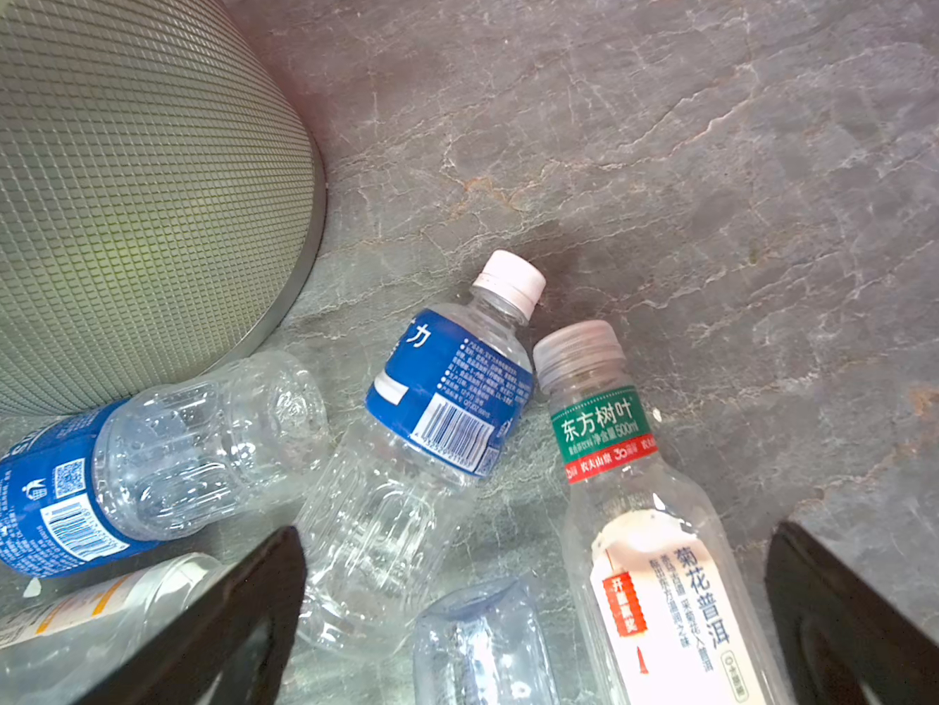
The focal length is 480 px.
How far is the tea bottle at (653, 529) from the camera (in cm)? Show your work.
Actual span ≈ 6.1 cm
Endpoints: (565, 560), (714, 508)
Apparent span = sqrt((714 - 565)^2 + (560 - 508)^2) = 158 px
Depth = focal length * actual span / apparent span = 480 * 6.1 / 158 = 18.5 cm
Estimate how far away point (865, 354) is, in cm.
24.0
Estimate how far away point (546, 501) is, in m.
0.234
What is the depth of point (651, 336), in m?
0.252
